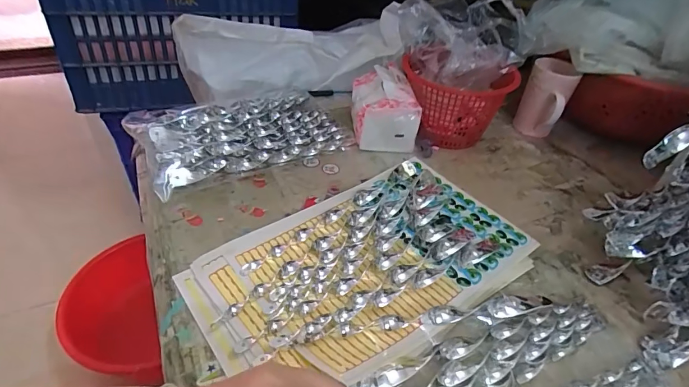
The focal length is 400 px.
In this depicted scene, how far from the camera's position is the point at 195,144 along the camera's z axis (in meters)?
0.578

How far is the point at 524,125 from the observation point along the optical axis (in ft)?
2.556

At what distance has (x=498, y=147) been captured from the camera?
72.2 cm

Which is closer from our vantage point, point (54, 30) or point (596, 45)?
point (596, 45)

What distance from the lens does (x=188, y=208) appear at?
524mm

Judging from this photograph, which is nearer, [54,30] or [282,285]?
[282,285]

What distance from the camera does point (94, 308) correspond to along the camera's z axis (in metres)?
1.138

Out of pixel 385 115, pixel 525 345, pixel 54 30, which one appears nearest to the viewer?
pixel 525 345

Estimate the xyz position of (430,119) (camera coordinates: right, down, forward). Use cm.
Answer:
(14.7, -12.6, 68.8)

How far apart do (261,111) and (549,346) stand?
0.539 meters

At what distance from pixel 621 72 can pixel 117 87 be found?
43.87 inches

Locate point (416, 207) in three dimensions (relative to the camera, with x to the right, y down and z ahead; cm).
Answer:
(9.8, 1.9, 54.8)

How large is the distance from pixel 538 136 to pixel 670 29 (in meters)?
0.253

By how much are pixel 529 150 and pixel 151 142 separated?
622mm

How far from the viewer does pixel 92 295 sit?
3.737 ft

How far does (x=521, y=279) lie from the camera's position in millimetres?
483

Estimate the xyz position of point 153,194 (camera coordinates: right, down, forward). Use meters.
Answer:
(-0.245, 0.002, 0.518)

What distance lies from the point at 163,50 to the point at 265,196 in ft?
2.231

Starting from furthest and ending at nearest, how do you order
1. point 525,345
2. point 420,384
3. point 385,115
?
point 385,115, point 525,345, point 420,384

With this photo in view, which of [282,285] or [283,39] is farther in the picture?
[283,39]

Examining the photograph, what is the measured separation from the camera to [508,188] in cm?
63.3

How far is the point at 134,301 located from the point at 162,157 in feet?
2.586

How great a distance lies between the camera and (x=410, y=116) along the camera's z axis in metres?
0.650
